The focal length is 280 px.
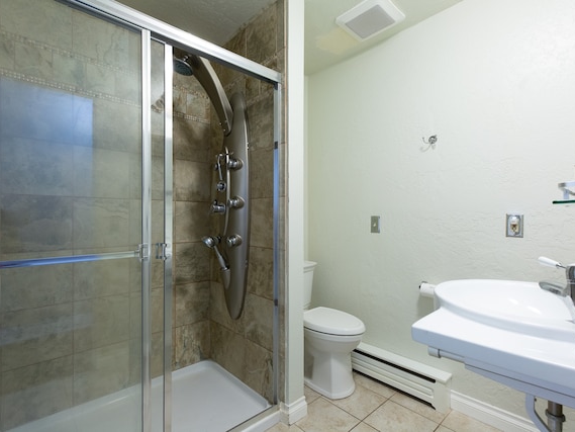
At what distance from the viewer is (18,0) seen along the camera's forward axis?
37.8 inches

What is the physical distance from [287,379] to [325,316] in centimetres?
51

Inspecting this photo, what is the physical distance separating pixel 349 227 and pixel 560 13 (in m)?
1.59

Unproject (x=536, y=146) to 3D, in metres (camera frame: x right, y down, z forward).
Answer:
(1.26, -0.36, 1.46)

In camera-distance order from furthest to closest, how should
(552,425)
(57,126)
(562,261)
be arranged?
(562,261), (57,126), (552,425)

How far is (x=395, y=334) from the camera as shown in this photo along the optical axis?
197cm

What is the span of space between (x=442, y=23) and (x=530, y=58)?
1.80 feet

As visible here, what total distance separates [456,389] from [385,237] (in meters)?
0.98

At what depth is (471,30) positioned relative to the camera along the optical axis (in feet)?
5.41

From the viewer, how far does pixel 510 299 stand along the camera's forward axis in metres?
1.06

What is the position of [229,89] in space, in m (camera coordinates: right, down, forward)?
(-0.38, -0.82, 1.82)

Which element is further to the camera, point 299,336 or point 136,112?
point 299,336

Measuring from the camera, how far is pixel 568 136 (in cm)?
138

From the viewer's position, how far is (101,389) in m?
1.11

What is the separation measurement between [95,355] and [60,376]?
124mm

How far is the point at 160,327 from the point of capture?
1.21 metres

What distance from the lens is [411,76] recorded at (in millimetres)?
1888

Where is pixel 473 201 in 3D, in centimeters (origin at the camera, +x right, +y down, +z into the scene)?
(107, -8, 165)

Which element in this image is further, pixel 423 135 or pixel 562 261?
pixel 423 135

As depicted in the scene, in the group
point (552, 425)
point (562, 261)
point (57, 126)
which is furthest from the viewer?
point (562, 261)

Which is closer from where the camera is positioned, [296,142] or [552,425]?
[552,425]

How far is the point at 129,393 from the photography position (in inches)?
45.3

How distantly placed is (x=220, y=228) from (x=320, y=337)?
3.22 ft
